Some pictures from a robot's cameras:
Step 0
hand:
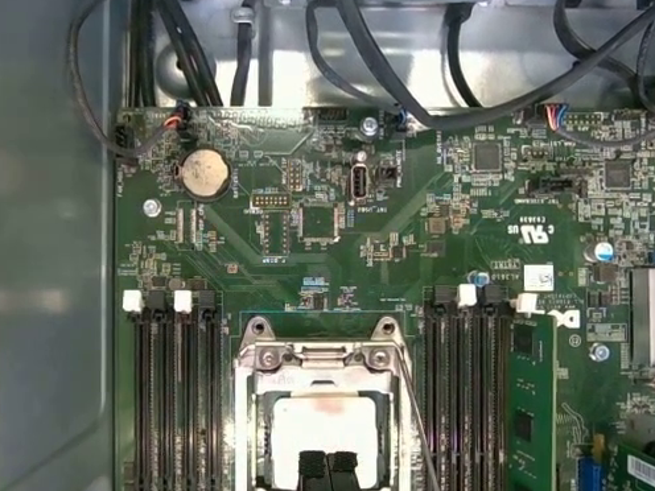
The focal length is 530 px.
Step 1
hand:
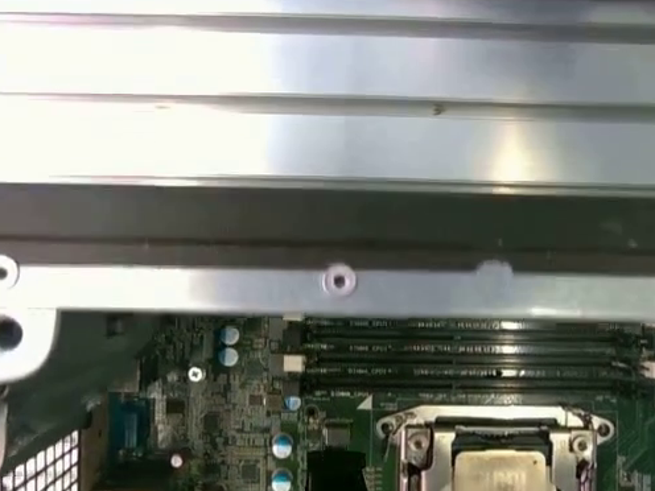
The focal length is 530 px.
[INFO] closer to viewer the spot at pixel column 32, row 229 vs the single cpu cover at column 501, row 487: the spot at pixel column 32, row 229
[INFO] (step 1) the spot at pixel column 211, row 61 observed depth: 25.5 cm
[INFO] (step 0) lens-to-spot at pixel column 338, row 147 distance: 23.2 cm
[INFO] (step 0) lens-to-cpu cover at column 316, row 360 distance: 21.8 cm
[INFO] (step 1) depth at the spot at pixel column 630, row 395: 22.8 cm
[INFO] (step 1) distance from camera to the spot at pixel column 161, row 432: 21.6 cm
